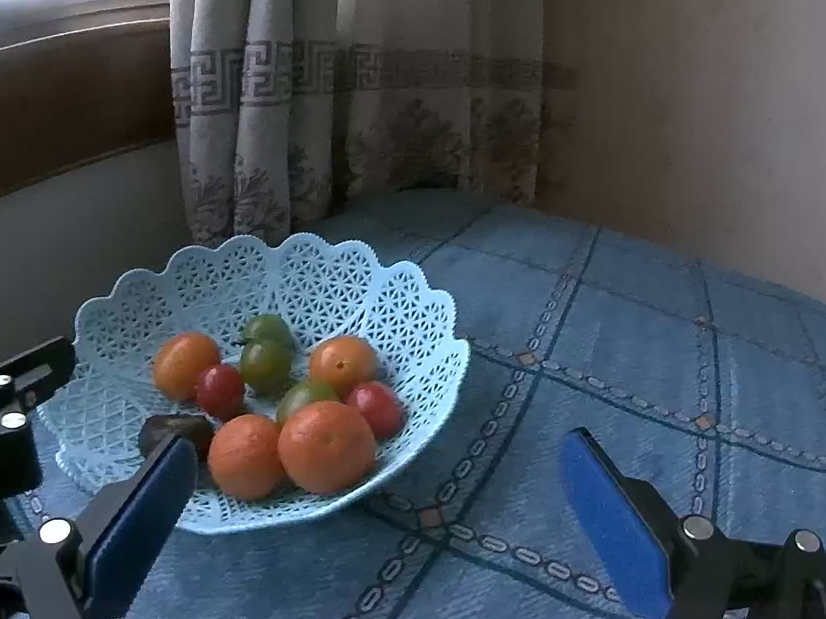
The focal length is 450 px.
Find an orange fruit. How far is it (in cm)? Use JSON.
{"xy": [325, 442], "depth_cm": 16.7}
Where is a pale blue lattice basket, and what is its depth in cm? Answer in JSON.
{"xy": [329, 290], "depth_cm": 29.5}
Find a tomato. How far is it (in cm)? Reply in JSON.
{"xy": [219, 386], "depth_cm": 22.1}
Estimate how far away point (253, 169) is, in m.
0.317
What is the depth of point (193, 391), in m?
0.232
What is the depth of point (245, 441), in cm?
18.0
